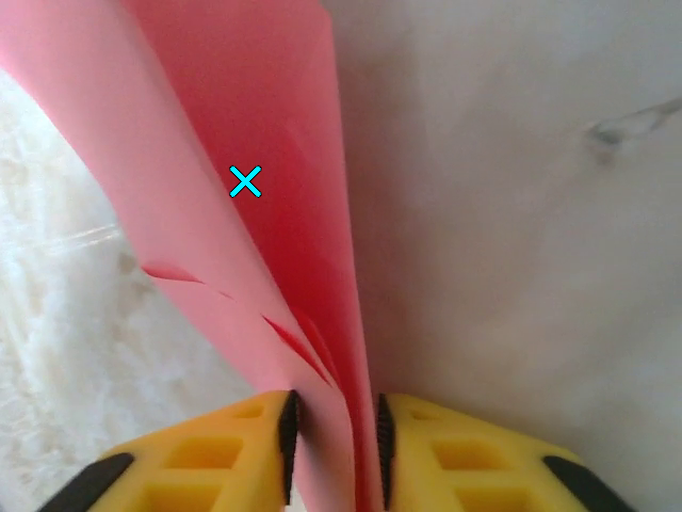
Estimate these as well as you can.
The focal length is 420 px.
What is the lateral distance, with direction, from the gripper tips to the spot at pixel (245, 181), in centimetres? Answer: left 2.1
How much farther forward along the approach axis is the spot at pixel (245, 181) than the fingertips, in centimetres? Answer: 2.2
